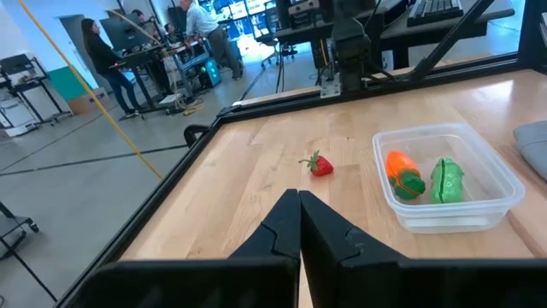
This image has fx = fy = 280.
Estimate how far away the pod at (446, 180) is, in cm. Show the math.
Physical span ≈ 3.3 cm
Opposite edges: (432, 180), (462, 180)
Span in the image = 462 - 432 = 30 px
Depth = focal length * physical span / span in the image = 280 * 3.3 / 30 = 30.8 cm
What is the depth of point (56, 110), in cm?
541.0
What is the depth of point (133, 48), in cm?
413.3
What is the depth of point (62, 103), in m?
5.41
